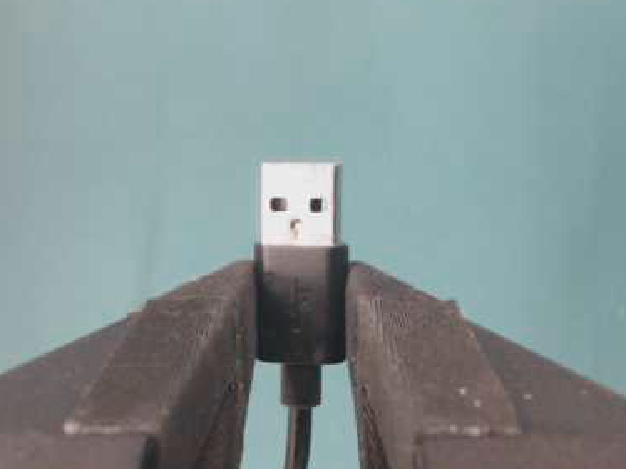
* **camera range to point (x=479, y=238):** 9.9 inches
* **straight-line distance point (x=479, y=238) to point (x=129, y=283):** 3.2 inches
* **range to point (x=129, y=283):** 10.0 inches
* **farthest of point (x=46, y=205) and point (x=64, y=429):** point (x=46, y=205)
